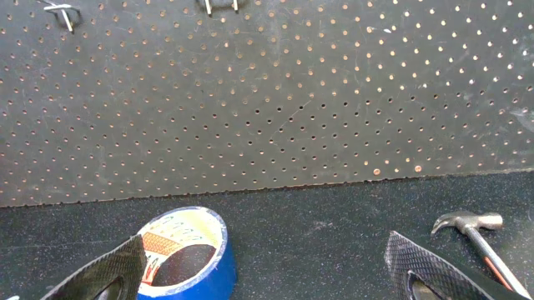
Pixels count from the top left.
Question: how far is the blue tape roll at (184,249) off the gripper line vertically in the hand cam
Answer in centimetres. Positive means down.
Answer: 15.0

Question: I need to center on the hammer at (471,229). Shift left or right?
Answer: right

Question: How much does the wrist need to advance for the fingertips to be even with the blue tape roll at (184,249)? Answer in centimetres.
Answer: 12.8

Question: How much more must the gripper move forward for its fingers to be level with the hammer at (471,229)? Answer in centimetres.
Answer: 12.0

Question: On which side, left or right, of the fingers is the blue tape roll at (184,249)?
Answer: left

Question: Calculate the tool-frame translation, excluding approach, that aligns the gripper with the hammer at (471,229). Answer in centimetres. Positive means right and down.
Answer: 19.1, 11.0

